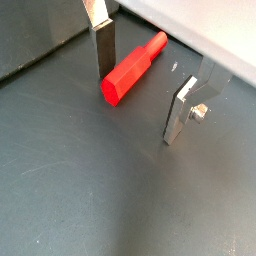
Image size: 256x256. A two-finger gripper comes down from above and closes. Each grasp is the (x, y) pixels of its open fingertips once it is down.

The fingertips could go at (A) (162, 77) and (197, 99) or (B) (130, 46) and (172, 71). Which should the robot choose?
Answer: B

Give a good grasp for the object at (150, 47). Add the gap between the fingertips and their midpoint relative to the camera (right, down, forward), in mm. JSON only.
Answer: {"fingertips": [[94, 80], [170, 68]], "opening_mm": 83, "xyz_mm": [10, -44, 166]}

